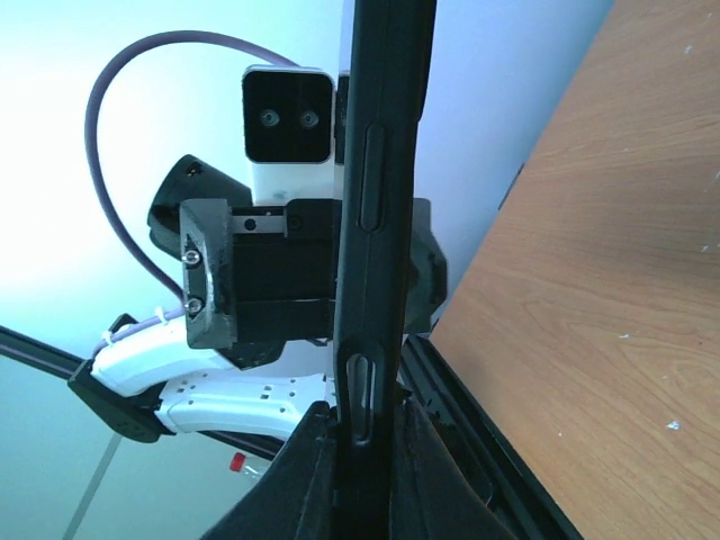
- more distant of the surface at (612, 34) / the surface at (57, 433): surface at (57, 433)
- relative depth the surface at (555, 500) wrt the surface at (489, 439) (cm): -11
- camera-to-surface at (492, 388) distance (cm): 47
